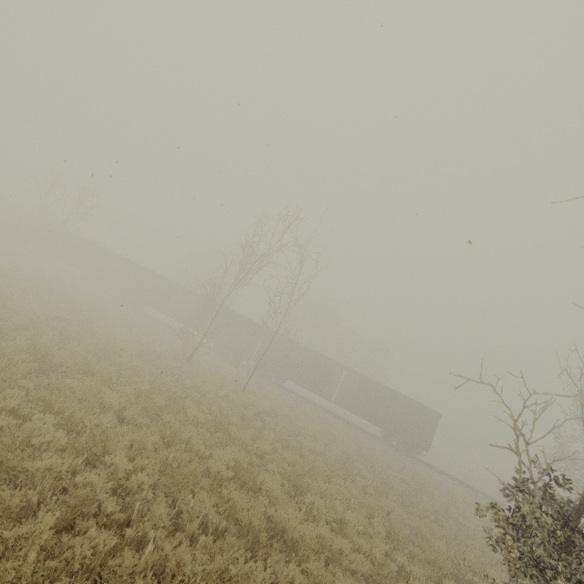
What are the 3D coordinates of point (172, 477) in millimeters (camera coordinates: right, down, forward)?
(-2615, 4047, 6363)

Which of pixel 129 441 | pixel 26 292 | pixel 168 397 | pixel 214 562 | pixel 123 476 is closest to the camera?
pixel 214 562

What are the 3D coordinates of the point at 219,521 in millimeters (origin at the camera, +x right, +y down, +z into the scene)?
(-1353, 4280, 5445)

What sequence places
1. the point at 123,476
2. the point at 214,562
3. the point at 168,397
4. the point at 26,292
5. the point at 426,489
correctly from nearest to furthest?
1. the point at 214,562
2. the point at 123,476
3. the point at 168,397
4. the point at 26,292
5. the point at 426,489

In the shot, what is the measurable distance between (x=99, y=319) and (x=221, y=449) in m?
14.6

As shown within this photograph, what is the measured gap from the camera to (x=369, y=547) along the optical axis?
711cm

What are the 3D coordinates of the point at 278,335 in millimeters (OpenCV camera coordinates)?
(-1396, 4574, 30812)

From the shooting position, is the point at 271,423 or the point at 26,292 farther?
the point at 26,292

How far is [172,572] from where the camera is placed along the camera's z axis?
3.93 meters

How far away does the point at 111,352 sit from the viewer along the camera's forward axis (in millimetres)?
12797

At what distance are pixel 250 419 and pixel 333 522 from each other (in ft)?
18.6

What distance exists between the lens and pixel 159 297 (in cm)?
3328

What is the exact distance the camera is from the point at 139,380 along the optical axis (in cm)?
1060

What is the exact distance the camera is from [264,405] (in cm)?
1783

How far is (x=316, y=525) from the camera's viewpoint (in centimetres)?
731

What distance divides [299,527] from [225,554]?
2.28 meters

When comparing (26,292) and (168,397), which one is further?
(26,292)

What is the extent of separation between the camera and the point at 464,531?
12.4 meters

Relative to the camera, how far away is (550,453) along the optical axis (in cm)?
2222

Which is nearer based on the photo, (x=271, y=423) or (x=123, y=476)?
(x=123, y=476)

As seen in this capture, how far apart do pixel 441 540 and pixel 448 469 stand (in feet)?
114

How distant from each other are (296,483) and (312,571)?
11.2 ft
